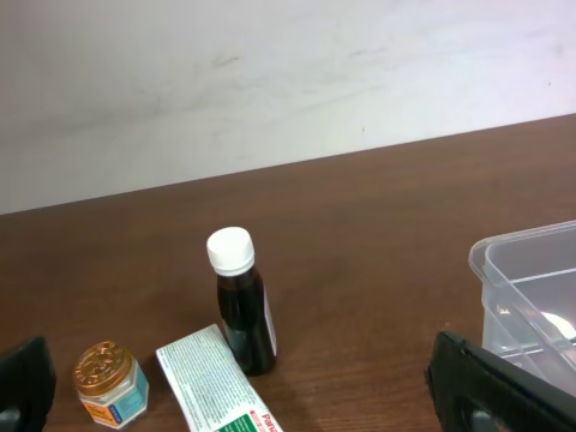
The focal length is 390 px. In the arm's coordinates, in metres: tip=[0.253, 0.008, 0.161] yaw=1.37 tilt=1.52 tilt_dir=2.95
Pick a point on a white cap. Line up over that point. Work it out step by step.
White cap: pixel (231, 250)
Going straight down, the gripper lands: below the image
Offset right in the image: about -0.020 m
Offset up in the image: about 0.141 m
Image right, in the arm's axes = (cos(yaw), sin(yaw)) = (cos(1.37), sin(1.37)) = (0.199, 0.980)
Image up, in the arm's axes = (-sin(yaw), cos(yaw)) = (-0.980, 0.199)
Move = offset right * image right + offset up * image up = -0.020 * (0.199, 0.980) + 0.141 * (-0.980, 0.199) = (-0.142, 0.008) m
New position = tip + move = (0.253, 0.008) + (-0.142, 0.008) = (0.111, 0.016) m
Distance to move = sqrt((-0.142)^2 + 0.008^2) = 0.142 m
Lined up already (within 0.02 m)? 0.142 >= 0.02, so no
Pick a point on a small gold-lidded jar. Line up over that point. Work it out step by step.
Small gold-lidded jar: pixel (109, 383)
Going straight down, the gripper lands: below the image
Offset right in the image: about -0.115 m
Offset up in the image: about 0.105 m
Image right, in the arm's axes = (cos(yaw), sin(yaw)) = (cos(1.37), sin(1.37)) = (0.199, 0.980)
Image up, in the arm's axes = (-sin(yaw), cos(yaw)) = (-0.980, 0.199)
Move = offset right * image right + offset up * image up = -0.115 * (0.199, 0.980) + 0.105 * (-0.980, 0.199) = (-0.126, -0.092) m
New position = tip + move = (0.253, 0.008) + (-0.126, -0.092) = (0.127, -0.084) m
Distance to move = sqrt((-0.126)^2 + (-0.092)^2) = 0.156 m
Lined up already (within 0.02 m)? 0.156 >= 0.02, so no
